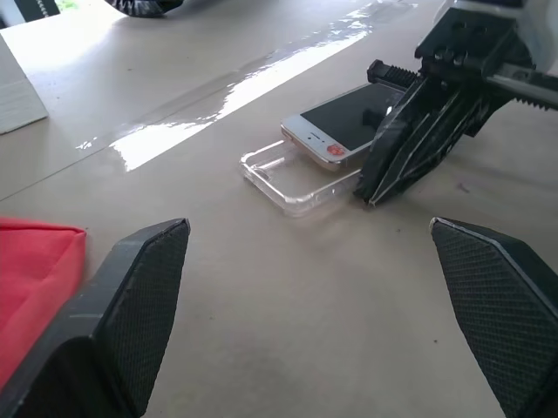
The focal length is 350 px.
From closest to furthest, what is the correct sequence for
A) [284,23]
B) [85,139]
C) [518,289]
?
[518,289]
[85,139]
[284,23]

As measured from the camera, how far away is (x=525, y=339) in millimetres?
63

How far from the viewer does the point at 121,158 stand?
8.91 inches

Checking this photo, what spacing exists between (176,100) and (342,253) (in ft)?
0.626

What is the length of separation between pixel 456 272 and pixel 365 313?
0.054 metres

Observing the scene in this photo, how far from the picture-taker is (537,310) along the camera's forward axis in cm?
6.0

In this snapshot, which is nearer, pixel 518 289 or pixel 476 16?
pixel 518 289

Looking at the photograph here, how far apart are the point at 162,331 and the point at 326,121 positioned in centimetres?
16.9

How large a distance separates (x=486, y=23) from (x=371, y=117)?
7.5 cm

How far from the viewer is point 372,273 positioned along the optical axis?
148 mm

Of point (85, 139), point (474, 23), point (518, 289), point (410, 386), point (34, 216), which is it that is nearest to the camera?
point (518, 289)

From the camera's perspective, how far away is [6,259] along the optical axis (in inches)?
5.88

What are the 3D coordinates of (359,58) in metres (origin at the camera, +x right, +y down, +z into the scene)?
(0.070, -0.132, 0.297)

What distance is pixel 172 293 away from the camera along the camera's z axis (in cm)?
8.7

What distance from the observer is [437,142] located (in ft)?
0.535

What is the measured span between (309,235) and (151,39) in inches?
12.71

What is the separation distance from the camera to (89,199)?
0.198 m

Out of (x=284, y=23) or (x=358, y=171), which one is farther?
(x=284, y=23)

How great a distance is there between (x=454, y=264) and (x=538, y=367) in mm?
32

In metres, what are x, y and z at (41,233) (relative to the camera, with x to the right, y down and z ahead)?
(-0.115, 0.011, 0.164)

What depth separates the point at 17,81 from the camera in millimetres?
247

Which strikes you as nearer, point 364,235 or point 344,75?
point 364,235

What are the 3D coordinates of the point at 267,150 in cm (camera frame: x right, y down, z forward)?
(-0.8, -3.8, 21.8)
